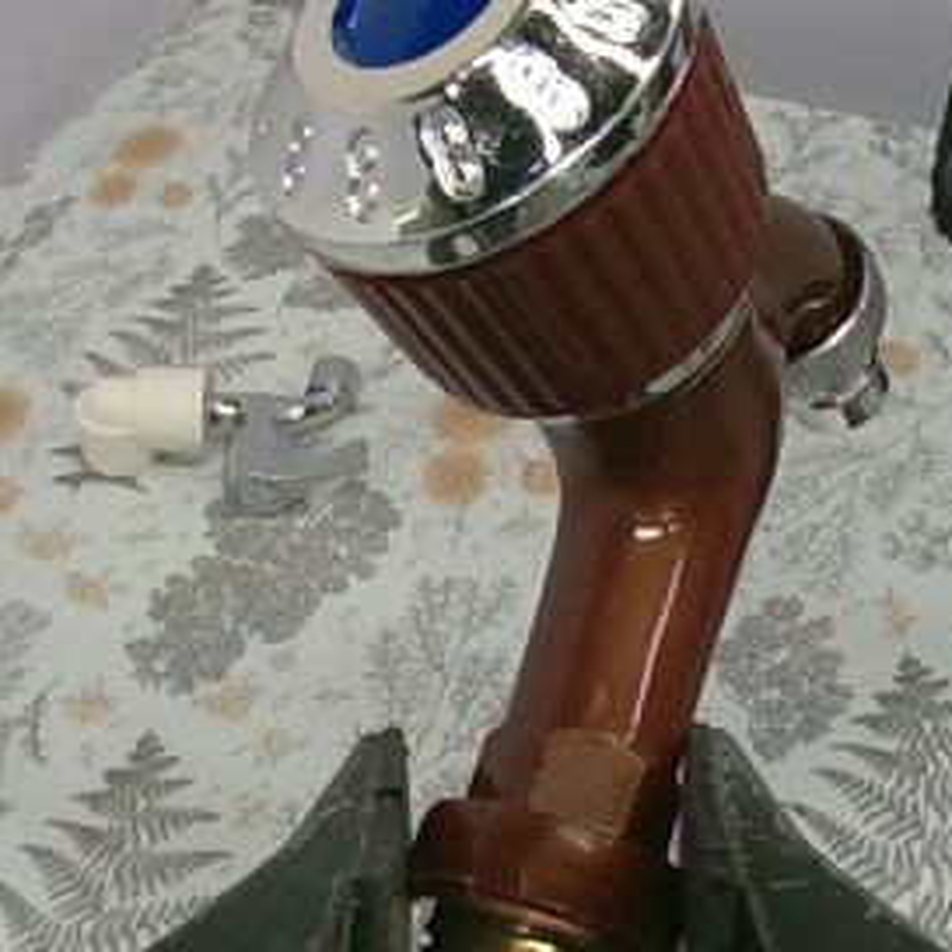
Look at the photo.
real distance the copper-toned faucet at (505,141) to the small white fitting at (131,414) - 540 millimetres
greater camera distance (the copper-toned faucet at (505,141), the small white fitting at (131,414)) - the small white fitting
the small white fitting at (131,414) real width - 56 millimetres
